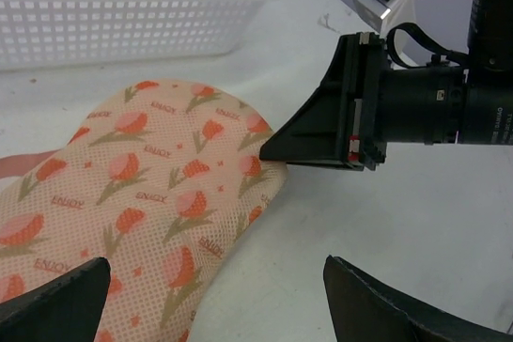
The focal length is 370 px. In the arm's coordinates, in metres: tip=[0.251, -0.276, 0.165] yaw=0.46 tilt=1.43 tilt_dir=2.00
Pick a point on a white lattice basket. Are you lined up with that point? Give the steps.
White lattice basket: at (20, 21)
Where the gripper would land if lowered straight down: (184, 332)
Offset right in the image ≈ -0.162 m
Offset up in the image ≈ 0.231 m
Image right, in the arm's axes = (cos(yaw), sin(yaw)) = (cos(0.46), sin(0.46)) = (0.896, 0.444)
Image up, in the arm's axes = (-sin(yaw), cos(yaw)) = (-0.444, 0.896)
Move = offset right × image right + offset up × image up = -0.162 × (0.896, 0.444) + 0.231 × (-0.444, 0.896) = (-0.248, 0.135) m
Target = tip + move = (0.251, -0.276) + (-0.248, 0.135) = (0.003, -0.141) m
Length of the move = √((-0.248)² + 0.135²) = 0.282 m
Lined up (within 0.02 m)? 0.282 ≥ 0.02, so no
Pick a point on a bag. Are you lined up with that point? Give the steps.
Bag: at (159, 181)
Where the gripper would land if lowered straight down: (184, 332)
Offset right in the image ≈ -0.030 m
Offset up in the image ≈ 0.109 m
Image right, in the arm's axes = (cos(yaw), sin(yaw)) = (cos(0.46), sin(0.46)) = (0.896, 0.444)
Image up, in the arm's axes = (-sin(yaw), cos(yaw)) = (-0.444, 0.896)
Move = offset right × image right + offset up × image up = -0.030 × (0.896, 0.444) + 0.109 × (-0.444, 0.896) = (-0.075, 0.084) m
Target = tip + move = (0.251, -0.276) + (-0.075, 0.084) = (0.176, -0.192) m
Length of the move = √((-0.075)² + 0.084²) = 0.113 m
Lined up (within 0.02 m)? 0.113 ≥ 0.02, so no
